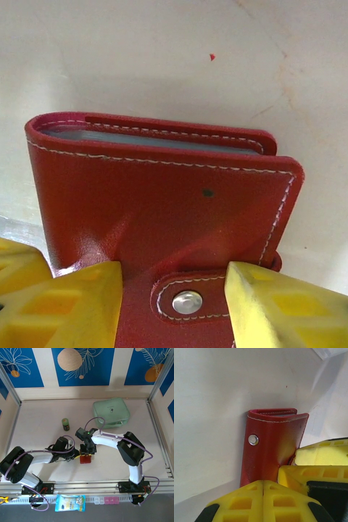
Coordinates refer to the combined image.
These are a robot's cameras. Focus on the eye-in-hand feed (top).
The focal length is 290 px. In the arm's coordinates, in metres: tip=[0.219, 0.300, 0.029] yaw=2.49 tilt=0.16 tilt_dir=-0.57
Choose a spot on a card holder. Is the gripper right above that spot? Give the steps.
Card holder: pixel (159, 209)
Where the gripper would land: (176, 275)
Gap right in the picture ≈ -0.005 m
Gap up in the picture ≈ 0.028 m
Picture right, in the arm's axes = (cos(yaw), sin(yaw)) = (cos(2.49), sin(2.49)) = (-0.795, 0.606)
Picture up, in the arm's axes = (-sin(yaw), cos(yaw)) = (-0.606, -0.795)
Move = gap right × picture right + gap up × picture up = -0.005 × (-0.795, 0.606) + 0.028 × (-0.606, -0.795) = (-0.013, -0.025) m
Goal = tip + move = (0.219, 0.300) + (-0.013, -0.025) = (0.206, 0.275) m
Length of the move = √((-0.013)² + (-0.025)²) = 0.028 m
Lined up (within 0.02 m)? 0.028 ≥ 0.02, so no
